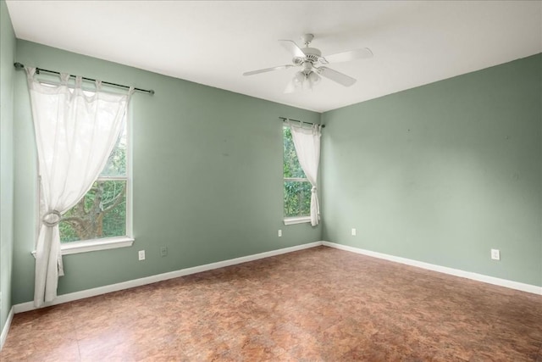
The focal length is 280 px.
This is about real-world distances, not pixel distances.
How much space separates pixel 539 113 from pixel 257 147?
354 centimetres

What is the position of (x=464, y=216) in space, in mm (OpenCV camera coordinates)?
(2548, 468, 3635)

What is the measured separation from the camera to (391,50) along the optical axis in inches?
117

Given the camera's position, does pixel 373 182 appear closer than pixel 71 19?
No

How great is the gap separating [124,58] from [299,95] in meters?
2.53

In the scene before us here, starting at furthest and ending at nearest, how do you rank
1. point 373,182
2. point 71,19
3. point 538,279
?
1. point 373,182
2. point 538,279
3. point 71,19

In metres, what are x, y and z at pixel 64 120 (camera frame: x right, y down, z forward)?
(-2.15, -0.63, 2.88)

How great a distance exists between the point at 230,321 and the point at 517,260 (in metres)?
3.32

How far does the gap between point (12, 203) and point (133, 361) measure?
74.4 inches

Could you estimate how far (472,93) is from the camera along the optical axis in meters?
3.57

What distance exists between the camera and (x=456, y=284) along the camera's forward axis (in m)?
3.35

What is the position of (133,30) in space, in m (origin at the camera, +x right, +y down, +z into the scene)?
(-1.28, -1.40, 2.57)

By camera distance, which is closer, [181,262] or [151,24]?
[151,24]

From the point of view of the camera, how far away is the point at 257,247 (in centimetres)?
450

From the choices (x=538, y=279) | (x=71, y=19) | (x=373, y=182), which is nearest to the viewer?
(x=71, y=19)

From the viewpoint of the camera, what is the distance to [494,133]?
3402 mm

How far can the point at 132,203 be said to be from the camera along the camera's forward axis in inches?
131

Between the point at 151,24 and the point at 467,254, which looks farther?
the point at 467,254

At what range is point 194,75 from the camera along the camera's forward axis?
3.63 metres

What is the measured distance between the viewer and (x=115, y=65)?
128 inches

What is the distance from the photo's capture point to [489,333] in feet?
7.39

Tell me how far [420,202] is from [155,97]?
397 centimetres

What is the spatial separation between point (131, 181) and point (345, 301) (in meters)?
2.81
